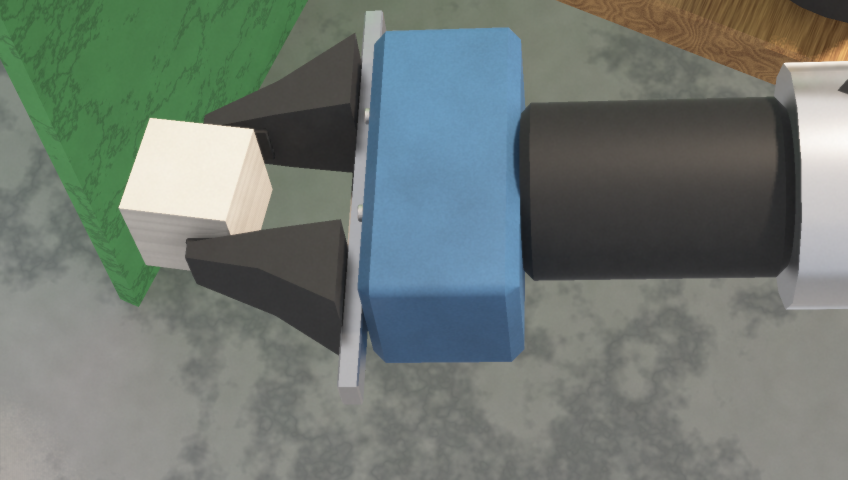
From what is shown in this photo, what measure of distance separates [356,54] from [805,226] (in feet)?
0.479

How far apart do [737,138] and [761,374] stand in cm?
107.4

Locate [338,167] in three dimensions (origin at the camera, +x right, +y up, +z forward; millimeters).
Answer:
(-27, 23, 491)

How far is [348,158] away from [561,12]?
1.164 m

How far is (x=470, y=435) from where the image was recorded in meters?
1.446

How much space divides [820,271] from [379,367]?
3.478 feet

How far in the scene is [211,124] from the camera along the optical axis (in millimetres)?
476

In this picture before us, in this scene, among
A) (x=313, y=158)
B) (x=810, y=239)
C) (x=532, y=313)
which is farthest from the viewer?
(x=532, y=313)

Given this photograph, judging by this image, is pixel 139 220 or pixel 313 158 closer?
pixel 139 220

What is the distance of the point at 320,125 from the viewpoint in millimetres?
472

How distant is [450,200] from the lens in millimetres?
437

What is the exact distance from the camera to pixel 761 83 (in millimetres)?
1589

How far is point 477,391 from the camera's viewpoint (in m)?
1.463

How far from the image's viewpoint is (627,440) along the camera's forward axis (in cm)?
144.6

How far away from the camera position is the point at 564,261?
44.5cm

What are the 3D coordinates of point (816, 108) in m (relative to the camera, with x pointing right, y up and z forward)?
(0.107, 0.036, 0.425)

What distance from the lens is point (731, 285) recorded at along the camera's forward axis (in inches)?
59.25

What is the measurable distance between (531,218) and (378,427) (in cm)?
103.0

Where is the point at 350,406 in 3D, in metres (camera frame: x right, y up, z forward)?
(-0.069, -0.156, 1.456)

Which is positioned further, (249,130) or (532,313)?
(532,313)

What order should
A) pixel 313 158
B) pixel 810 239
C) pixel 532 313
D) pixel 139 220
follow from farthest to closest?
pixel 532 313
pixel 313 158
pixel 139 220
pixel 810 239

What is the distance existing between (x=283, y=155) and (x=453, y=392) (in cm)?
99.3

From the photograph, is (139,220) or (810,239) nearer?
(810,239)
